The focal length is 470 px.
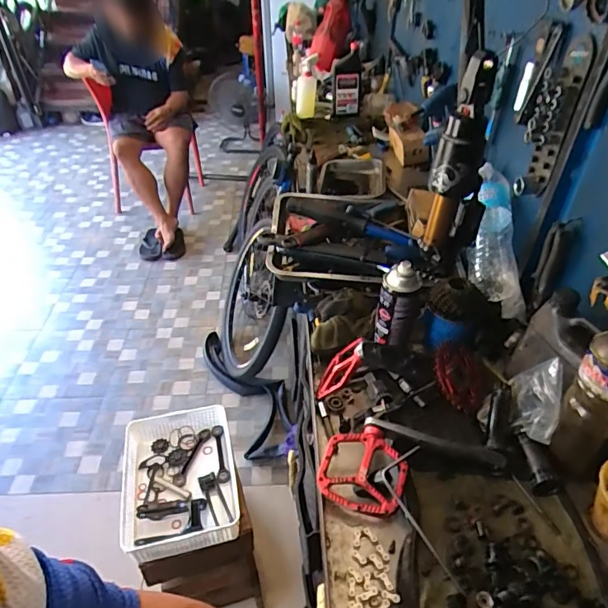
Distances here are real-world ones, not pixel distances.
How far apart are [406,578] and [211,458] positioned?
0.725m

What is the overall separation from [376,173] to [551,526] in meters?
1.044

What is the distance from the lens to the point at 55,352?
6.724 feet

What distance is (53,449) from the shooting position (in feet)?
5.472

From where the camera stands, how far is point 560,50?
755mm

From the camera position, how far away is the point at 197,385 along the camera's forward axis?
1921mm

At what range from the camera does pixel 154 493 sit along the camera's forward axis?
1.114 meters

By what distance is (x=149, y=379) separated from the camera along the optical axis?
1941 millimetres

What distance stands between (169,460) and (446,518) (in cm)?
78.0

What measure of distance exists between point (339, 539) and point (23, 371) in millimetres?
1840

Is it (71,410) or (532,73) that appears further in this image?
(71,410)

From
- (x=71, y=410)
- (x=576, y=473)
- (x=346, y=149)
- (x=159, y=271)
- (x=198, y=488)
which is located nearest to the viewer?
(x=576, y=473)

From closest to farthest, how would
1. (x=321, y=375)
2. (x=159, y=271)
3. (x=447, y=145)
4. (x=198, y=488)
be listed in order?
(x=447, y=145)
(x=321, y=375)
(x=198, y=488)
(x=159, y=271)

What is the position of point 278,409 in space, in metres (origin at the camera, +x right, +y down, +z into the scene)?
(-0.095, 0.399, 1.759)

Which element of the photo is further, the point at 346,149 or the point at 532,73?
the point at 346,149

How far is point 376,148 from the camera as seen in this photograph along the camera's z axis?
1634 millimetres

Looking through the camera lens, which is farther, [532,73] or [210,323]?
[210,323]

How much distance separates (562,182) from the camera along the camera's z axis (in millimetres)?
766

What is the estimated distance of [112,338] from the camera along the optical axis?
2133 mm

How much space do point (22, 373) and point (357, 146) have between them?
5.363ft

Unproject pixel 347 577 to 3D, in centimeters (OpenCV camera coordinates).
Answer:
(5.2, 33.0, 56.2)

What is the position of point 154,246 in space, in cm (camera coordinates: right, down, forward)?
(-82.9, -31.7, 258.5)

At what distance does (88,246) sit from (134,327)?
725 mm
